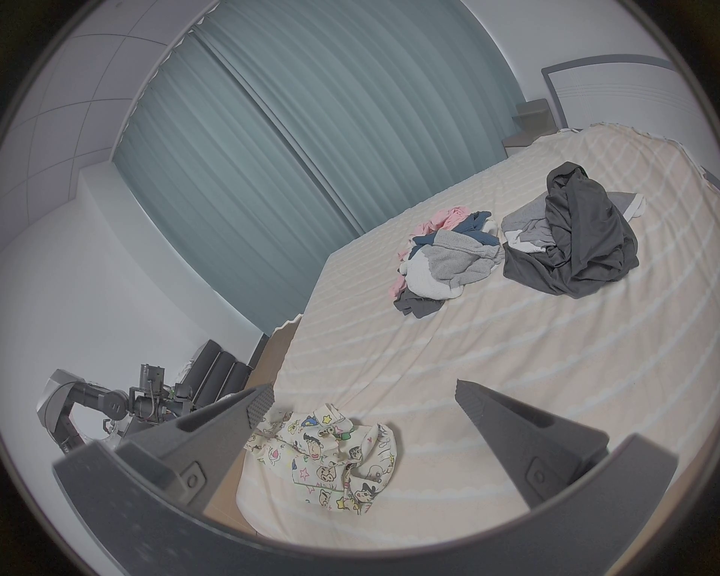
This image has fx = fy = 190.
Range to the surface at (231, 207)? Measure in meters. Roughly is fine. Digits only. Answer: 1.4
what's the real distance the surface at (438, 460) to the surface at (231, 207)
Measure in meters. Roughly is fine. Digits only. Answer: 1.9
What distance separates the surface at (375, 252) from the surface at (274, 306)? Measure in meters. Roughly is fine. Digits only. Answer: 1.5
